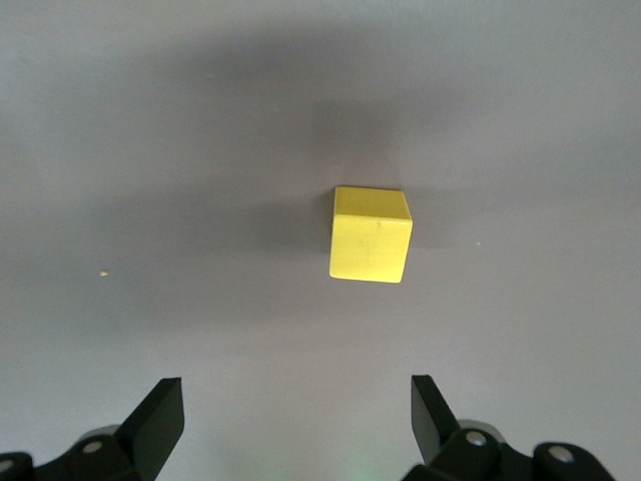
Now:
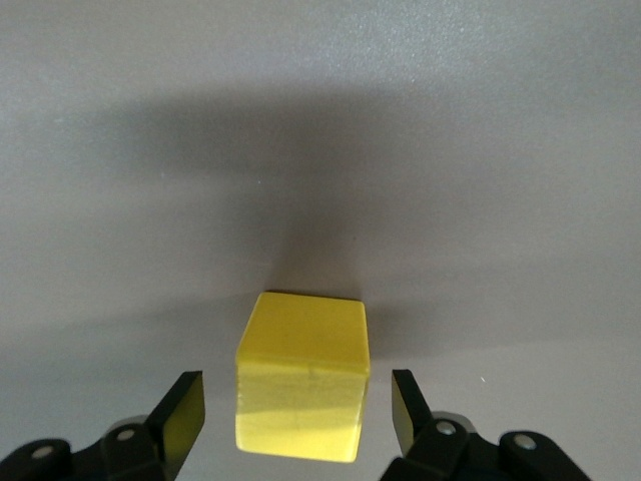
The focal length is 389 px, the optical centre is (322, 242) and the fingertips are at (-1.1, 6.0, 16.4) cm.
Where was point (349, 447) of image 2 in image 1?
[398, 272]
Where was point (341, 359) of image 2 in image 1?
[395, 217]
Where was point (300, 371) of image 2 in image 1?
[372, 223]
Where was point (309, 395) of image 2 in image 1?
[377, 239]
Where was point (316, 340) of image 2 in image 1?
[379, 209]
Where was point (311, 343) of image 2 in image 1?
[376, 210]
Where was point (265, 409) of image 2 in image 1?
[350, 249]
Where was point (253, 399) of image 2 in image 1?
[342, 243]
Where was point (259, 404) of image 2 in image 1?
[346, 246]
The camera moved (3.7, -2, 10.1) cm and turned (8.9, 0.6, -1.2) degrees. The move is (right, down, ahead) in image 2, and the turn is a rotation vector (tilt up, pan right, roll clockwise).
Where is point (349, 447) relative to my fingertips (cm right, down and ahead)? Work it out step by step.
Match in image 1: (398, 272)
Lens distortion: small
With the camera's turn undone = (398, 272) rotated by (-8.9, -0.6, 1.2) degrees = (394, 335)
Disparity in y = 335 - 447 = -112 px
Pixels from centre = 335 - 242 = 93 px
Depth = (focal length × move down - pixels from centre × move ahead) / disparity = (389 × (-2) - 93 × 10.1) / (-112) = (-778 - 939.3) / (-112) = -1717.3 / (-112) = 15.3 cm
Right of the camera = (x - centre x) × depth / focal length = (349 - 322) × 15.3 / 389 = 1.1 cm
Down from the camera = (y - centre y) × depth / focal length = (447 - 242) × 15.3 / 389 = 8.1 cm
Offset = (right, down, depth) - fingertips = (1.1, 8.1, 15.3) - (-1.1, 6.0, 16.4) = (2.2, 2.1, -1.1) cm
Between the fingers? no
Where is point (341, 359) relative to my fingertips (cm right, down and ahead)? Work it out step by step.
Match in image 1: (395, 217)
Lens distortion: small
With the camera's turn undone = (395, 217) rotated by (-8.9, -0.6, 1.2) degrees = (391, 279)
Disparity in y = 279 - 359 = -80 px
Pixels from centre = 279 - 242 = 37 px
Depth = (focal length × move down - pixels from centre × move ahead) / disparity = (389 × (-2) - 37 × 10.1) / (-80) = (-778 - 373.7) / (-80) = -1151.7 / (-80) = 14.4 cm
Right of the camera = (x - centre x) × depth / focal length = (341 - 322) × 14.4 / 389 = 0.7 cm
Down from the camera = (y - centre y) × depth / focal length = (359 - 242) × 14.4 / 389 = 4.3 cm
Offset = (right, down, depth) - fingertips = (0.7, 4.3, 14.4) - (-1.1, 6.0, 16.4) = (1.8, -1.7, -2.0) cm
Between the fingers? no
